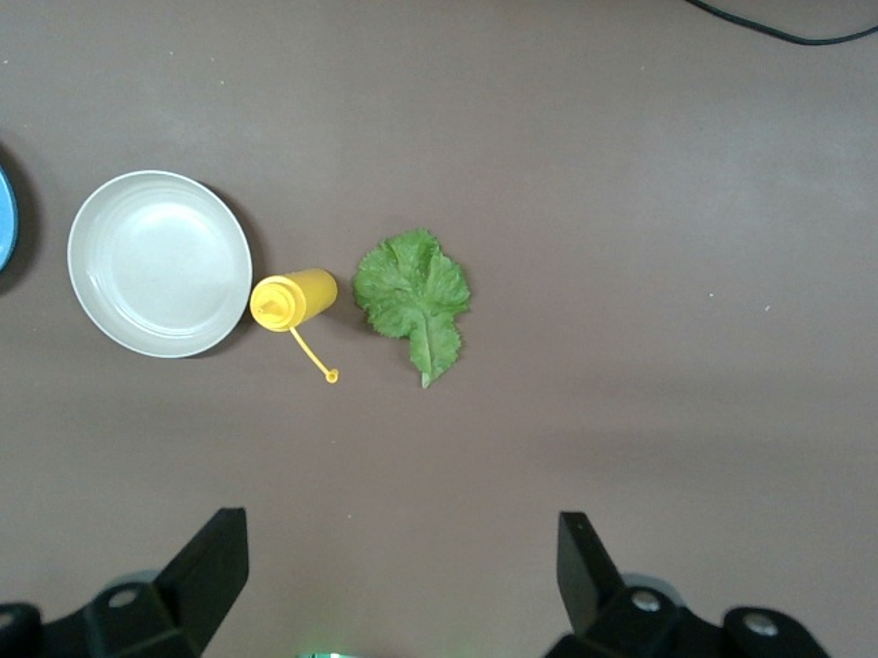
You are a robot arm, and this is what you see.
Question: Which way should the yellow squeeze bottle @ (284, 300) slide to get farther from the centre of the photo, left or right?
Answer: left

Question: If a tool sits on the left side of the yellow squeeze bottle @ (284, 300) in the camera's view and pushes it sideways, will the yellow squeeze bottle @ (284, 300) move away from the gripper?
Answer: no

